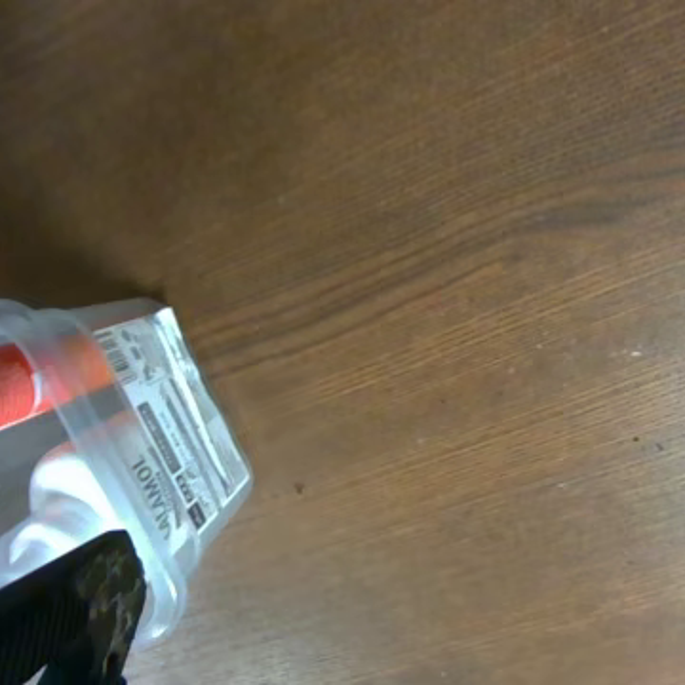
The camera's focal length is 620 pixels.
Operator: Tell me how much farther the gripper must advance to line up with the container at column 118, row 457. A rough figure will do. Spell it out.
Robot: eleven centimetres
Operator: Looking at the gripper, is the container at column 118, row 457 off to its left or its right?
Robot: left
